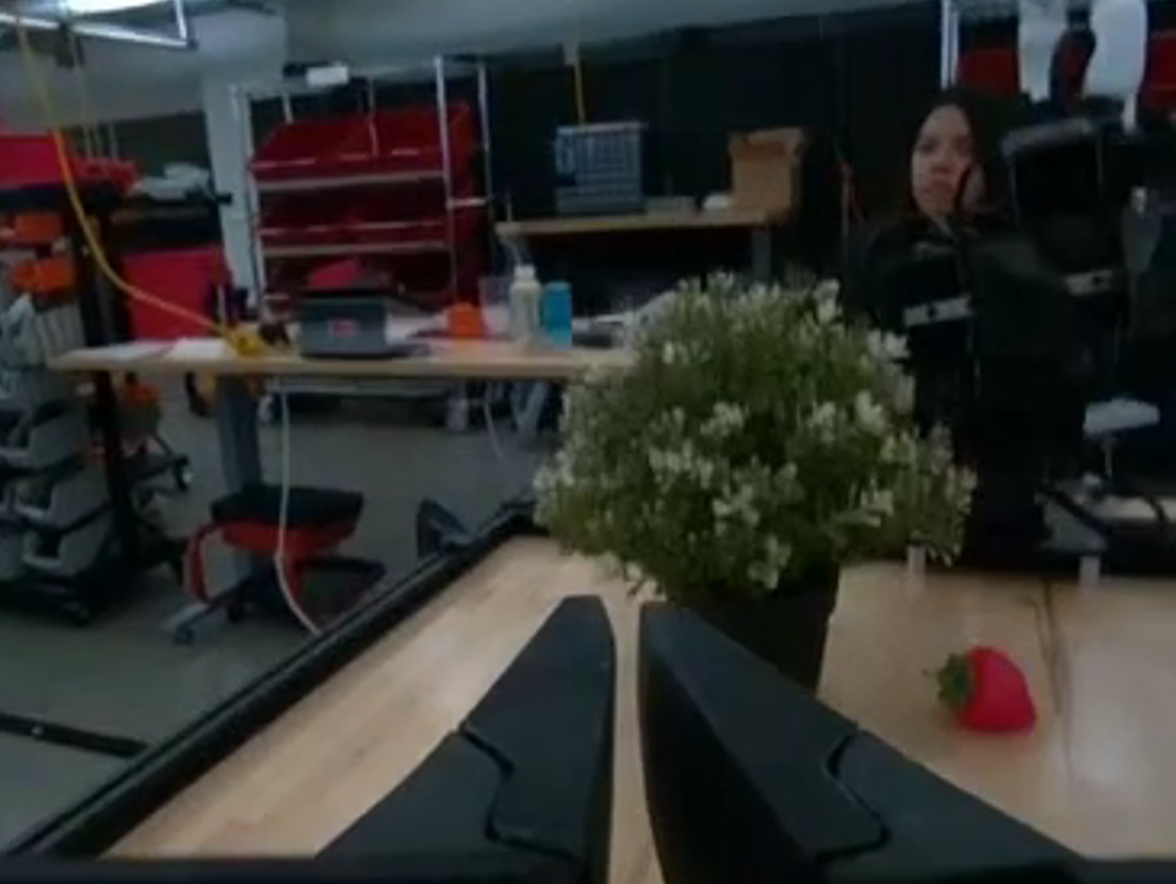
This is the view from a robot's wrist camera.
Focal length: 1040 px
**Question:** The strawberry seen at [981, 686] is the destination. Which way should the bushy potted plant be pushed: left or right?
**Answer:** right

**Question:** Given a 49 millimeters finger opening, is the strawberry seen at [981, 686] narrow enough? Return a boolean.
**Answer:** true

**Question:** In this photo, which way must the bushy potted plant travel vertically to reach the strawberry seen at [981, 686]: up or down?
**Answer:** down

